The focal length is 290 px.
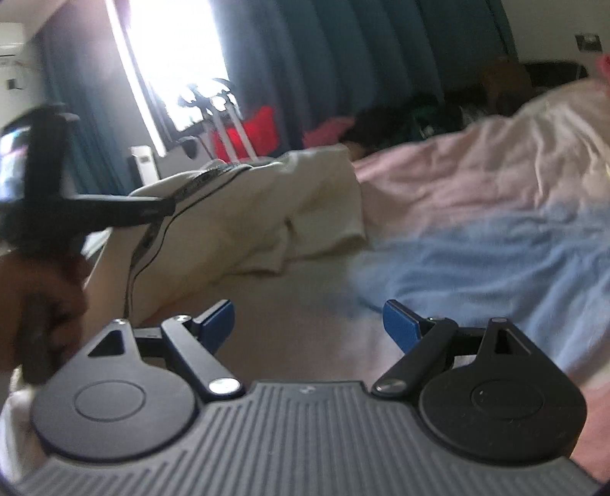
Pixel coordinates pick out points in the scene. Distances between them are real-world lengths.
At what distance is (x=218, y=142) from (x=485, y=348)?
1.23 metres

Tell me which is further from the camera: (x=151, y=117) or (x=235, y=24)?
(x=151, y=117)

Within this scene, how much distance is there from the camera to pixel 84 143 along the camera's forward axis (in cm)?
159.8

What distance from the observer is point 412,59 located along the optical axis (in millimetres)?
1213

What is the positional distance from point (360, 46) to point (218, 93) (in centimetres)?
78.9

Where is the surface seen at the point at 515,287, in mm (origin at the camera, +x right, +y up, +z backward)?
(171, -34, -185)

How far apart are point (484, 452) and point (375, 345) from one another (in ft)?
0.57

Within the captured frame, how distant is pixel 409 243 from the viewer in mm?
302

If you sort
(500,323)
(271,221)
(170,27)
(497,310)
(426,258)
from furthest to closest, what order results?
(170,27) → (271,221) → (426,258) → (497,310) → (500,323)

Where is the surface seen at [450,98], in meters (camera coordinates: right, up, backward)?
(0.787, 0.811, -1.256)

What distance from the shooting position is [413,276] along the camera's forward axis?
9.99 inches

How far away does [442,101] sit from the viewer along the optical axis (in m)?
1.27

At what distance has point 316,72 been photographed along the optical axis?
52.15 inches

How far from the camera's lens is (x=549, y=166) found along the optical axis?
0.953ft

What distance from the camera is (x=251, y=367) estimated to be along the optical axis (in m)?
0.23

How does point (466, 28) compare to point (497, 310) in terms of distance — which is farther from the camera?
point (466, 28)

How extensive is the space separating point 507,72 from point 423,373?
1565 millimetres

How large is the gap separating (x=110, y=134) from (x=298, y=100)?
1.40 meters

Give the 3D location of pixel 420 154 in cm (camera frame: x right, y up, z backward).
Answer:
(19.7, 15.9, -44.4)

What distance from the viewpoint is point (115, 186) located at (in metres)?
1.72

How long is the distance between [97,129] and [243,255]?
209.9 centimetres

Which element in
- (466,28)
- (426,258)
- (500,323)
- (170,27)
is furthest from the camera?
(170,27)

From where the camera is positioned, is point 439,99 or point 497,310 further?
point 439,99
